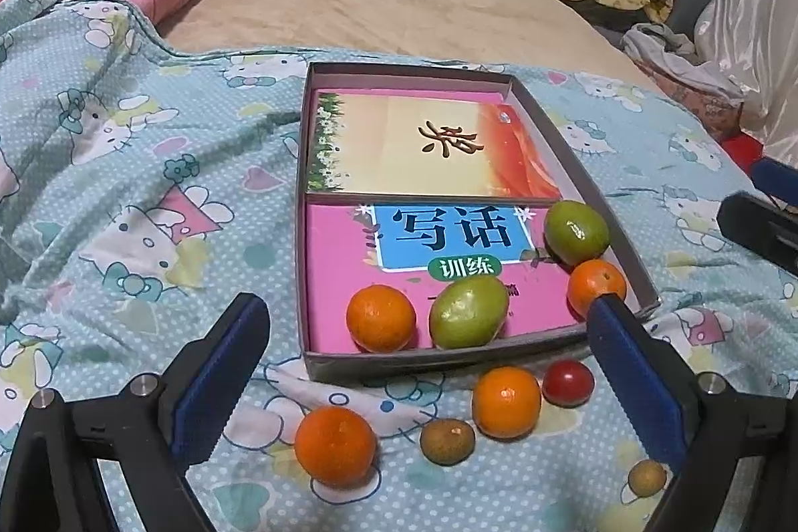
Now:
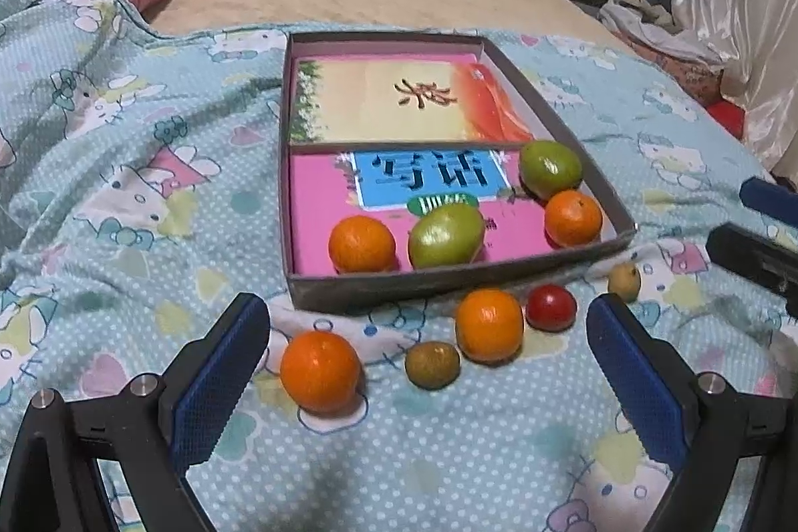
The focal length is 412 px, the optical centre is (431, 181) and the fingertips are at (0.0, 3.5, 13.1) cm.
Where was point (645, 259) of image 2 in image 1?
[665, 331]
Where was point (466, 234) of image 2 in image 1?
[489, 314]
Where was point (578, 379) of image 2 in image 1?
[589, 455]
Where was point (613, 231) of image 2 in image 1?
[637, 304]
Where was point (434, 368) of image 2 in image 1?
[450, 449]
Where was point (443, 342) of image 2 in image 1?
[459, 419]
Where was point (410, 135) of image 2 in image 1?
[433, 188]
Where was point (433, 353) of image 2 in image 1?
[449, 434]
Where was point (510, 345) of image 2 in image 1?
[526, 422]
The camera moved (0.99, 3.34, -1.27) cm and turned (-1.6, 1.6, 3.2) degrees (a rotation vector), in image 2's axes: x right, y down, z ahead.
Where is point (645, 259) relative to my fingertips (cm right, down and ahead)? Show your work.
Match in image 1: (665, 331)
Lens distortion: too large to triangulate
Estimated depth ~ 26.0 cm
Right of the camera ~ 15.2 cm
Down from the camera ~ 5.5 cm
From the fingertips = (right, down, depth) - fingertips = (15.2, 5.5, 26.0) - (0.0, 3.5, 13.1) = (15.2, 2.0, 12.9) cm
Between the fingers? no
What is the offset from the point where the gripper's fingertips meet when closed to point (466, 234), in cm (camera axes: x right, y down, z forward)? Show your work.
Match in image 1: (489, 314)
Lens distortion: too large to triangulate
Estimated depth ~ 22.7 cm
Right of the camera = (x - centre x) * depth / focal length = (466 - 431) * 22.7 / 412 = 1.9 cm
Down from the camera = (y - centre y) * depth / focal length = (234 - 181) * 22.7 / 412 = 2.9 cm
From the fingertips = (right, down, depth) - fingertips = (1.9, 2.9, 22.7) - (0.0, 3.5, 13.1) = (1.9, -0.6, 9.6) cm
Between the fingers? no
